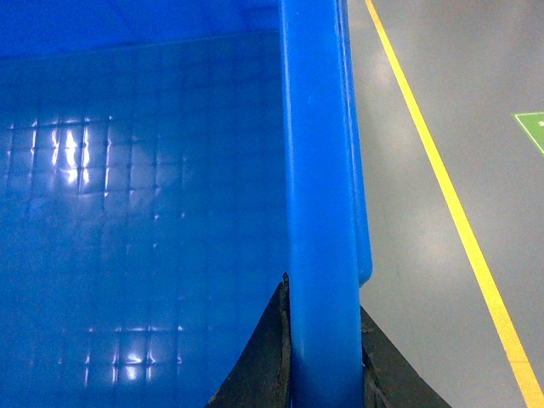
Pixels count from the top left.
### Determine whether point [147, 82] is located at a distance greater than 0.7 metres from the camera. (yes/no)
No

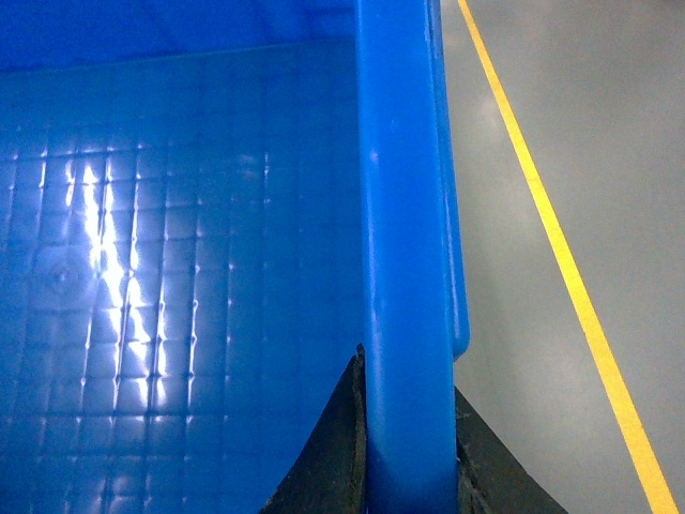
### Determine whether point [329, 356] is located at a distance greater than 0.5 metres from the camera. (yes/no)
No

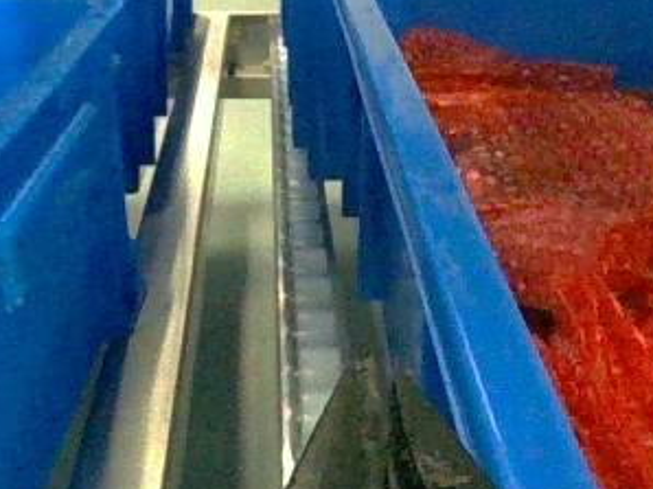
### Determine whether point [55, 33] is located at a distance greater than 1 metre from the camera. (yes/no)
No

